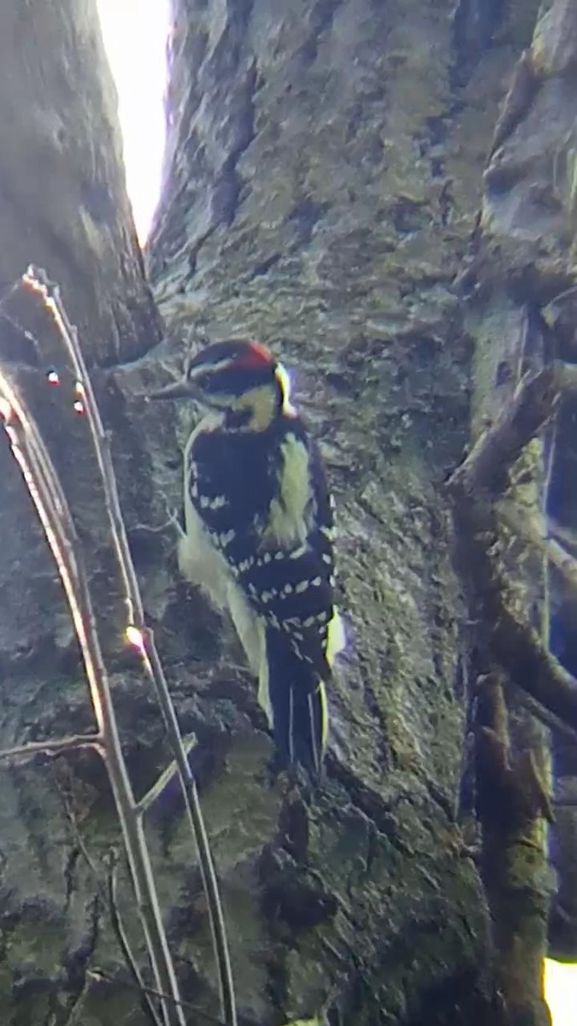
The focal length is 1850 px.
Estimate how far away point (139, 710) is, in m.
0.824
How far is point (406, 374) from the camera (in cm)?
92.5
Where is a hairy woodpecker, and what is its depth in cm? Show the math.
Pixel: (264, 535)
Endpoints: (224, 342), (313, 773)
Size in pixels = √((313 − 224)² + (773 − 342)²) = 440 px
True size ≈ 20.5 cm
Distance from the camera = focal length × true size ÷ size in pixels = 1850 × 20.5 ÷ 440 = 86.2 cm
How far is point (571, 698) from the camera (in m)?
0.876
